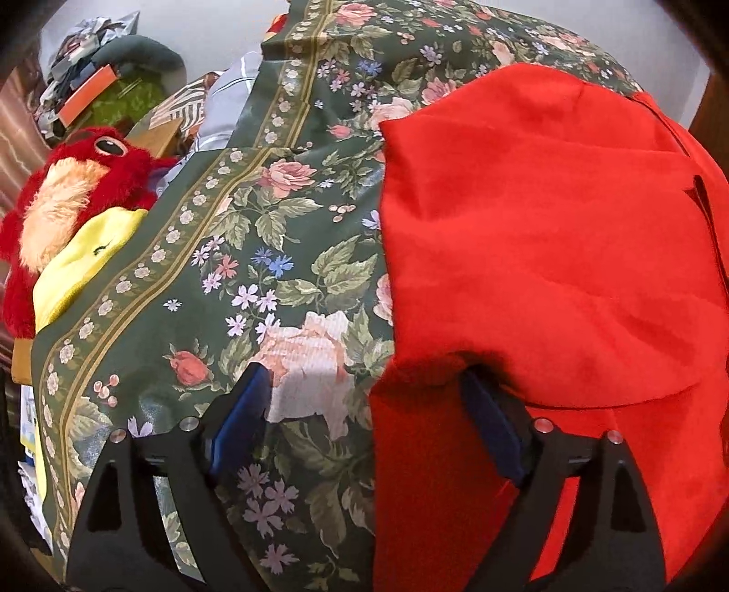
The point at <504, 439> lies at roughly 6.9 cm from the camera.
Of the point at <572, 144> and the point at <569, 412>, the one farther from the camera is the point at <572, 144>.
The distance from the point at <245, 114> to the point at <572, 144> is 27.5 cm.
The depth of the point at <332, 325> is 12.9 cm.
